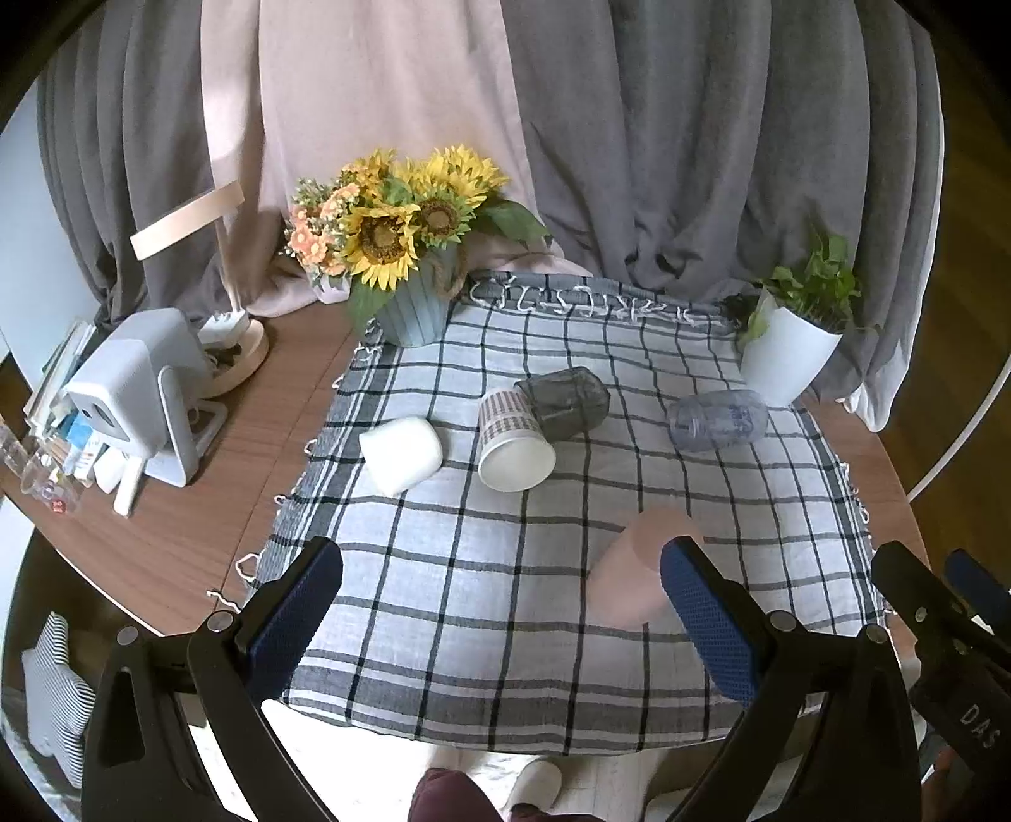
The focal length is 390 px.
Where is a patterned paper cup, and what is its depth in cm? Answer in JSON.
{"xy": [517, 458], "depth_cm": 35.6}
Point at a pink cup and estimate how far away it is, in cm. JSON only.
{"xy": [626, 595], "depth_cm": 25.7}
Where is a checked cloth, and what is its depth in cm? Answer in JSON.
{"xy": [458, 635], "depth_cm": 28.8}
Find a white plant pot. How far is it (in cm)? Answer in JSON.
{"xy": [781, 363], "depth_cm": 43.3}
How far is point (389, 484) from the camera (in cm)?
35.5
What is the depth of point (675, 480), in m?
0.395
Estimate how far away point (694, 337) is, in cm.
57.9
